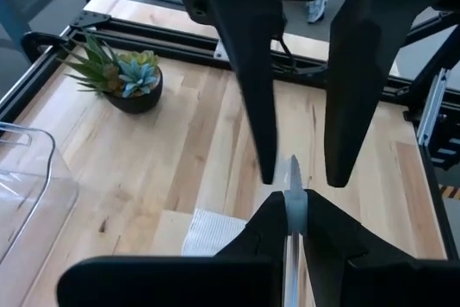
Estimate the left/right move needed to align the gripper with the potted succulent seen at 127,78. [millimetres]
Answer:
left: 218
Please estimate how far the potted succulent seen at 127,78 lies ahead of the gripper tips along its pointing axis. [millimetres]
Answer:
330
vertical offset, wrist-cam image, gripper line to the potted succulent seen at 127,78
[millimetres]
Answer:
up: 19
